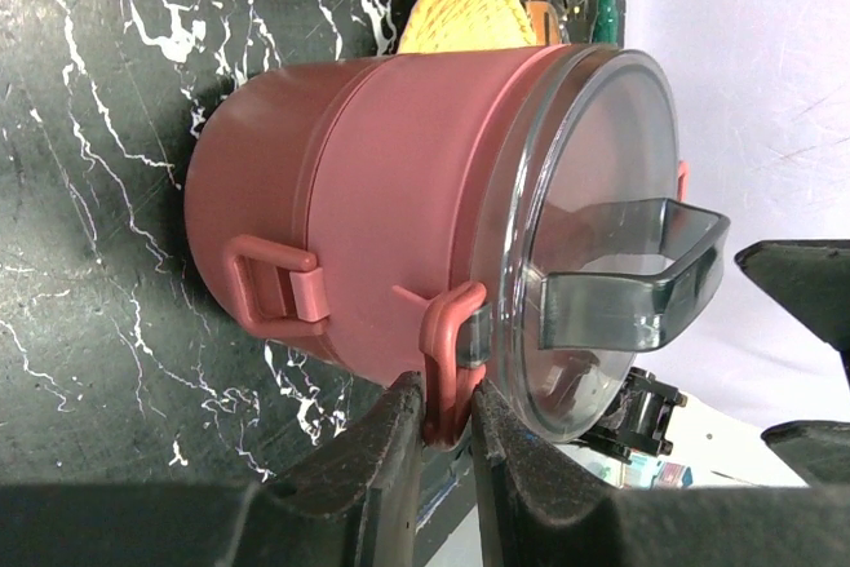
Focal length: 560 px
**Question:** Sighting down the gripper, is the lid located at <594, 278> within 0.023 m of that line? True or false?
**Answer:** False

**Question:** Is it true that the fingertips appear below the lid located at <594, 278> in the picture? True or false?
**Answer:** True

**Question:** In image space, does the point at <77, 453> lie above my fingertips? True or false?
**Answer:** False

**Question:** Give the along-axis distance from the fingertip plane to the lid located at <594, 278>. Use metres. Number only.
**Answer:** 0.03

